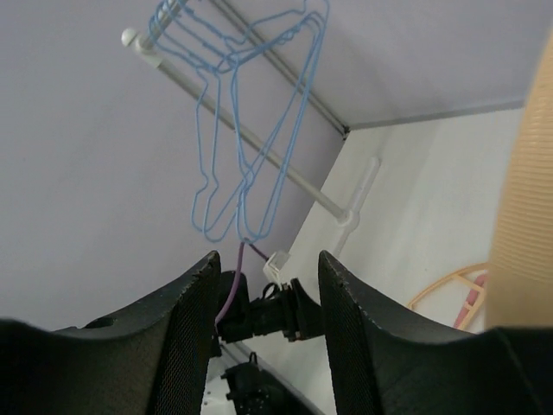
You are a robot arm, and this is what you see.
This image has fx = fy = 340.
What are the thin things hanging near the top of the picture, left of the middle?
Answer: They are blue clothes hangers.
is the point at (37, 228) more distant from the lens than the point at (385, 392)
Return a boolean.
Answer: True
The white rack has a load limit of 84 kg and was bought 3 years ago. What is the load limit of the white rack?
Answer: 84 kg
Of the point at (546, 96) and the point at (102, 311), is the latter farther from the camera? Return a boolean.
Answer: True
camera to the point at (492, 130) distance pls
In inches, please. Answer in a sentence.
Answer: The point at (492, 130) lies at roughly 27.6 inches from the camera.
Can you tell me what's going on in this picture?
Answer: A pair of black gripper fingers points toward a white rack with blue hangers on it, with another black robotic device and a pale surface beyond.
For my depth test, please say which of the rail at (294, 177) and the point at (409, 123) is the farther object. Answer in a sentence.
Answer: In this photo, of the rail at (294, 177) and the point at (409, 123), the more distant one is the point at (409, 123).
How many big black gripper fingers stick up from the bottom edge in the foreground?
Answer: There are two.
